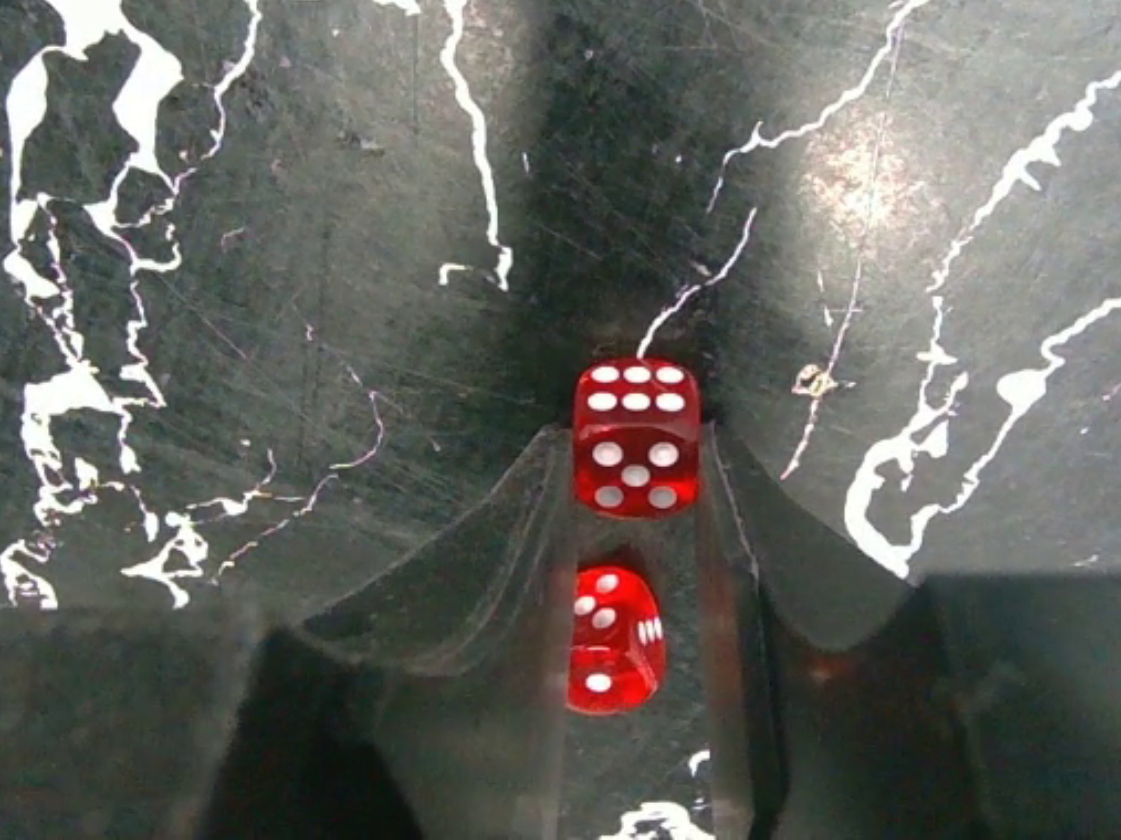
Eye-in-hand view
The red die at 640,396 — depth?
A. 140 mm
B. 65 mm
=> A
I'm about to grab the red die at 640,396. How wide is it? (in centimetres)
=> 1.8 cm.
